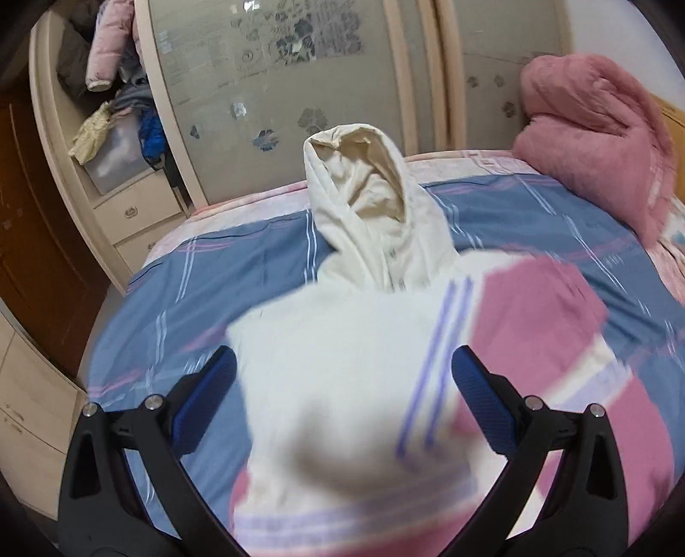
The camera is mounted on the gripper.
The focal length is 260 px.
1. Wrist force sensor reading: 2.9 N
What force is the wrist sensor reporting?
The wrist sensor is reporting 2.9 N.
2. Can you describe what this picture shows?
A white and pink hooded top lies on a bed with a blue striped cover, in front of a wardrobe with frosted panels, with two black gripper arms in the foreground.
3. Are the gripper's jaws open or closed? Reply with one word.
Open
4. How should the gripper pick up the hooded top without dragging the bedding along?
Pinch only its fabric, then lift gently
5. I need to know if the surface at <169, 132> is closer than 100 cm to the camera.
Yep.
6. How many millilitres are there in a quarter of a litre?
250 millilitres
